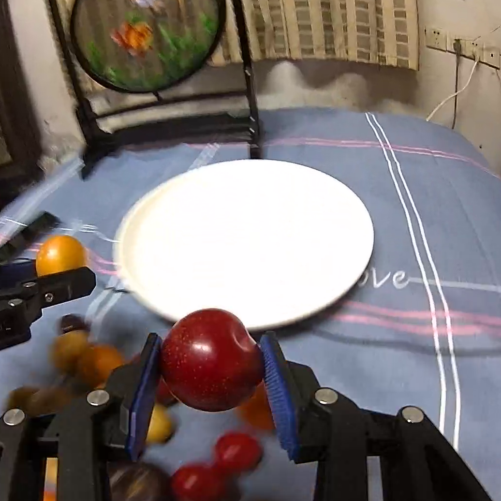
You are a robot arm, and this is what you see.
Question: What's the straight distance from the dark red fruit at [211, 359] over to the white oval plate at [264, 241]? Tell me briefly.
Answer: Around 22.0 cm, point to point.

Question: Please tell me whether the white oval plate at [264, 241] or the dark red fruit at [211, 359] is farther from the camera. Tell me briefly.
Answer: The white oval plate sits farther back.

Question: width of the dark red fruit at [211, 359]? Tell me briefly.
Answer: Around 3.7 cm, I'd say.

Question: What is the distance between the camera and the small yellow fruit at [159, 428]? Tell me briefly.
Answer: Maybe 17.3 cm.

